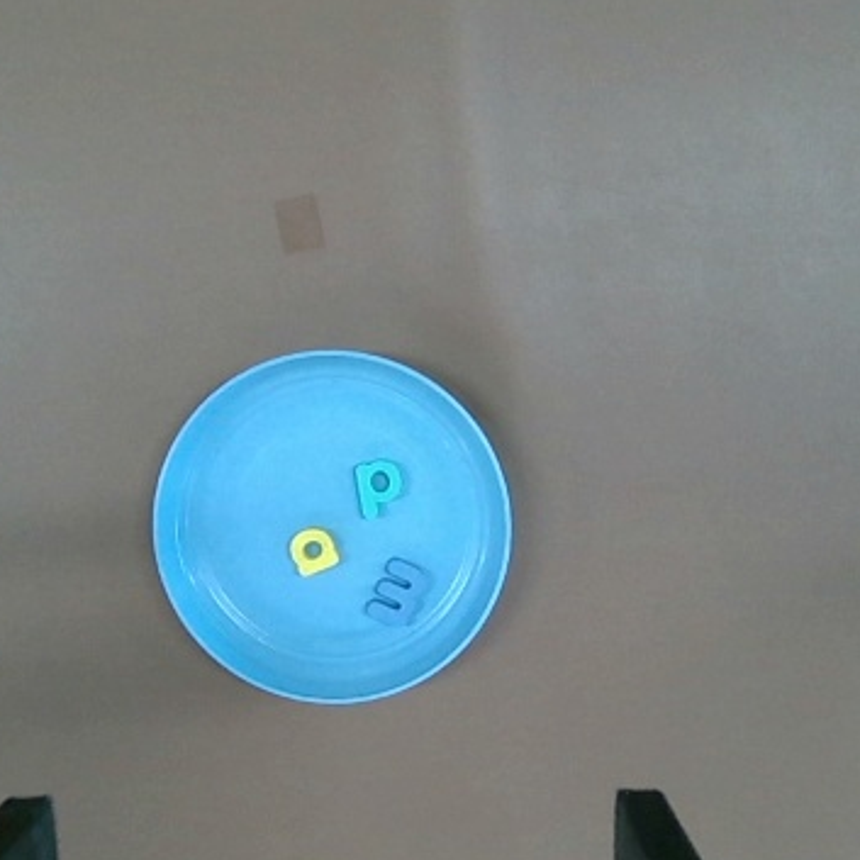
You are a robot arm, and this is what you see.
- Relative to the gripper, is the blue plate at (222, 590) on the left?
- Yes.
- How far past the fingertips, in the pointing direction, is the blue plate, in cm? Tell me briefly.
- Close to 37.4 centimeters.
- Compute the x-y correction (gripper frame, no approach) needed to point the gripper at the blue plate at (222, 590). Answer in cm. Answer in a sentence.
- It's 9.2 centimeters left and 4.9 centimeters down in the gripper's frame.
